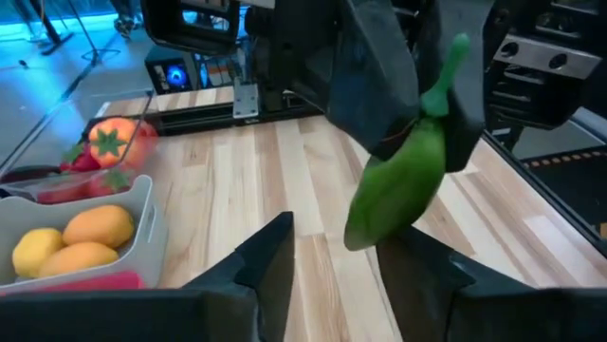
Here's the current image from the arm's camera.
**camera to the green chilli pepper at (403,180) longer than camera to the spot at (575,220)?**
No.

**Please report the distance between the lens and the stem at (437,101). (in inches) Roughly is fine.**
3 in.

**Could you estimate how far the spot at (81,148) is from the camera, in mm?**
472 mm.

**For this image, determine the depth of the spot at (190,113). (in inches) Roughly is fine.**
25 in.

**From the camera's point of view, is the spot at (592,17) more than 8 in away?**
No.

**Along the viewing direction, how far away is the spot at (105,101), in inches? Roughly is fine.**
26 in.

